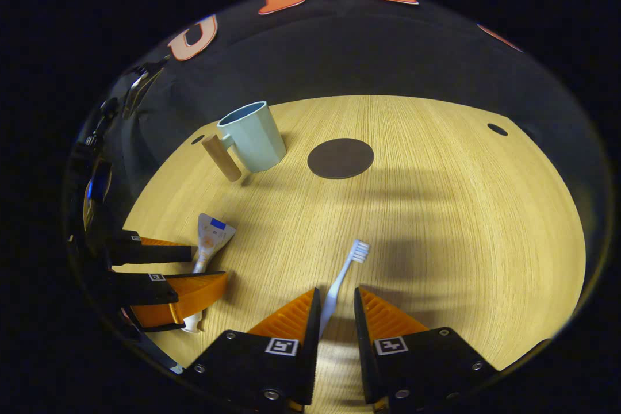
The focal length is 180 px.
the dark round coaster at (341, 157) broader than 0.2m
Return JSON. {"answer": false}
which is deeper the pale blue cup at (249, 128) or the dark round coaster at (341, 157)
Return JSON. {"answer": "dark round coaster"}
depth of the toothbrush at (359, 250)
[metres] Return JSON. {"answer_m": 0.170}
